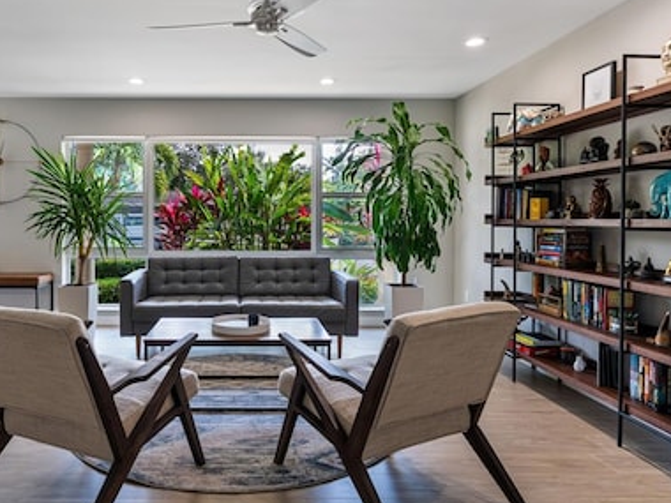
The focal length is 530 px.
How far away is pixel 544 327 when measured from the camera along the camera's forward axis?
440 cm

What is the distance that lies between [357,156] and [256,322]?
296 centimetres

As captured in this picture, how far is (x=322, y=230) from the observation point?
5.97 m

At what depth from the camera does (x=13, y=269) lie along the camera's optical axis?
531cm

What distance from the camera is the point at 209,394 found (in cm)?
346

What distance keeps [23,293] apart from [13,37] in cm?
296

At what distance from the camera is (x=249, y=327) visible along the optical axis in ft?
11.5

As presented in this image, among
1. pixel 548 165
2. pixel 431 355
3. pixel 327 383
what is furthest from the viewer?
pixel 548 165

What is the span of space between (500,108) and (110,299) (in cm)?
441

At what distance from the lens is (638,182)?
3383 mm

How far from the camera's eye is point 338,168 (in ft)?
19.6

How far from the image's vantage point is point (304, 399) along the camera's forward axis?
2.38 m

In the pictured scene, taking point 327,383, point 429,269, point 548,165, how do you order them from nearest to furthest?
point 327,383, point 548,165, point 429,269

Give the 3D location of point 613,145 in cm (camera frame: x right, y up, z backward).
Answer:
(165, 66, -354)

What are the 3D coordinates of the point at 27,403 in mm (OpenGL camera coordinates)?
(-1146, -566, -1841)

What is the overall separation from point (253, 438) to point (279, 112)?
12.5 feet

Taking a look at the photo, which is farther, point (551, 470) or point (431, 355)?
point (551, 470)

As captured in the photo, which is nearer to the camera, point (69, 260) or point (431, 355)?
point (431, 355)

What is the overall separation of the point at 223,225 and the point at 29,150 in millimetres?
2262

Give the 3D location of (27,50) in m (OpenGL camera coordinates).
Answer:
(-2.36, 1.54, -3.67)

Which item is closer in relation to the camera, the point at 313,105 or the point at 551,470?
the point at 551,470

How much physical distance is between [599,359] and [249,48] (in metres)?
3.03

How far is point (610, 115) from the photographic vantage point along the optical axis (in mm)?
3307
